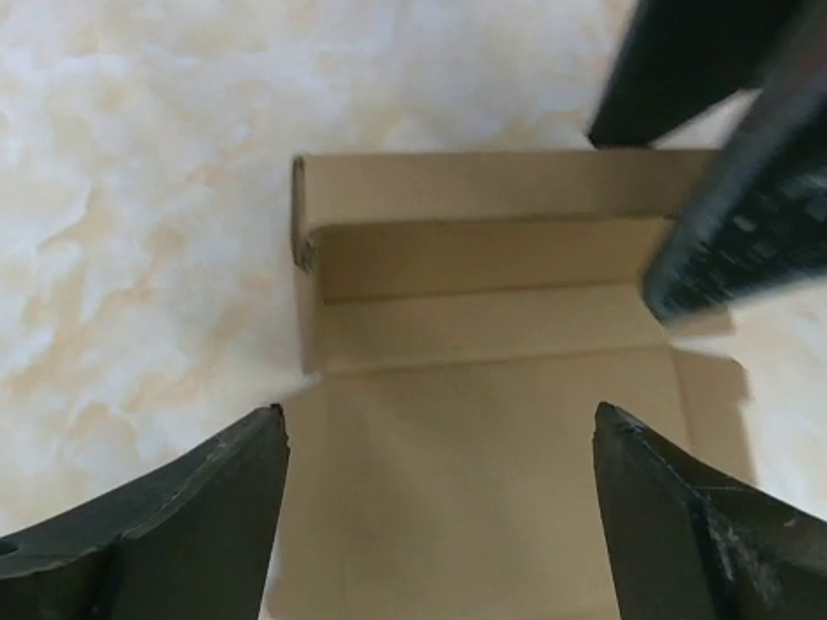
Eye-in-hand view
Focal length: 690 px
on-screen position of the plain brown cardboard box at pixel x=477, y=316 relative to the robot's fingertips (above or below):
above
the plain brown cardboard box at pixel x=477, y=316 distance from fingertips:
3.6 in
